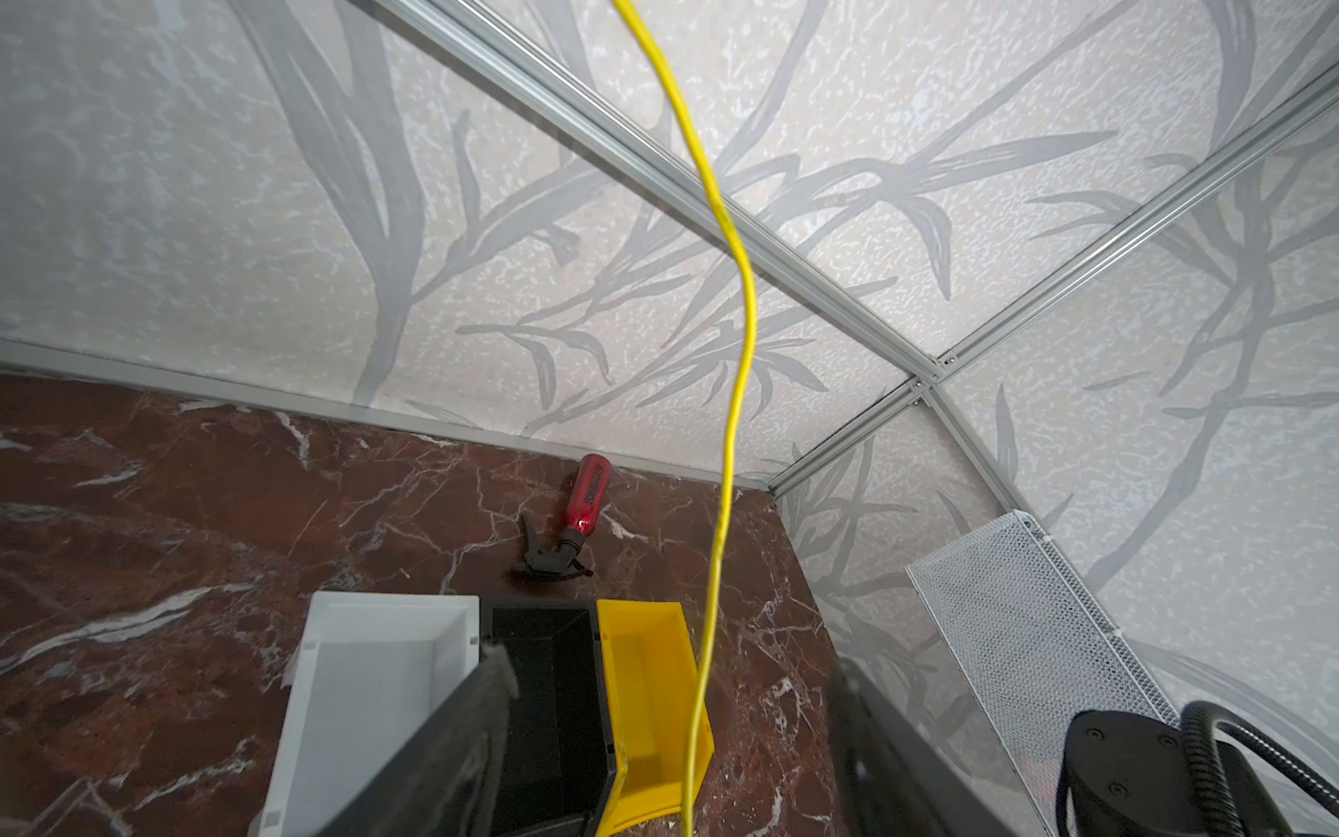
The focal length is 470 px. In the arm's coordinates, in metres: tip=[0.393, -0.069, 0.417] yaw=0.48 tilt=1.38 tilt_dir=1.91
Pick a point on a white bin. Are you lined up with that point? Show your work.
White bin: pixel (388, 652)
Spot straight below the gripper: below the image
Offset right in the image ≈ -0.002 m
Offset up in the image ≈ 0.151 m
Image right, in the arm's axes = (cos(yaw), sin(yaw)) = (cos(0.48), sin(0.48)) = (0.887, 0.462)
Image up, in the arm's axes = (-sin(yaw), cos(yaw)) = (-0.462, 0.887)
Move = offset right × image right + offset up × image up = -0.002 × (0.887, 0.462) + 0.151 × (-0.462, 0.887) = (-0.072, 0.133) m
Target = tip + move = (0.393, -0.069) + (-0.072, 0.133) = (0.321, 0.064) m
Length of the move = √((-0.072)² + 0.133²) = 0.151 m
Lined up (within 0.02 m)? 0.151 ≥ 0.02, so no
